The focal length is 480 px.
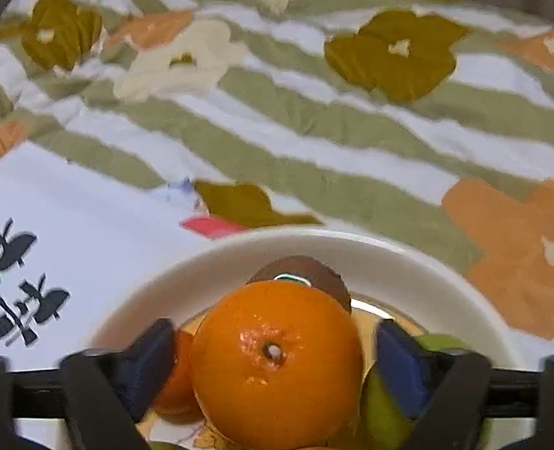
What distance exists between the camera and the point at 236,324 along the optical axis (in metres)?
0.132

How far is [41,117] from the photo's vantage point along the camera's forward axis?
815mm

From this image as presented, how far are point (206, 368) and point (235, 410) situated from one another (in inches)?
0.56

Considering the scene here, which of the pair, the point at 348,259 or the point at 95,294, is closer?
the point at 348,259

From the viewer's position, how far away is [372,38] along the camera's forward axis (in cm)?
82.7

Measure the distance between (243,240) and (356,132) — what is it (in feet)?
1.496

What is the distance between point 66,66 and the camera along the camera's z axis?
93.4 centimetres

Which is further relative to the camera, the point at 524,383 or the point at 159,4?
the point at 159,4

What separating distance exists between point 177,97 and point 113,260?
0.540 m

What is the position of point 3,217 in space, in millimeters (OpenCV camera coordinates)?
(-211, -5, 329)

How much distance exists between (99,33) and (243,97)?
1.670ft

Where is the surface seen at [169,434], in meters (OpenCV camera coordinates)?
(-0.048, 0.094, 0.197)

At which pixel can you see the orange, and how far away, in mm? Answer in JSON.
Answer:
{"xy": [277, 365], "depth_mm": 124}

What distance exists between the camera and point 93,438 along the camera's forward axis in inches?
2.43

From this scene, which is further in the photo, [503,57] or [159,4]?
[159,4]

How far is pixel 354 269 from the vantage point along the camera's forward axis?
0.235 metres

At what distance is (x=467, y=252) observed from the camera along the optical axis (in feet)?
1.561

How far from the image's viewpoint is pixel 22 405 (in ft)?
0.259
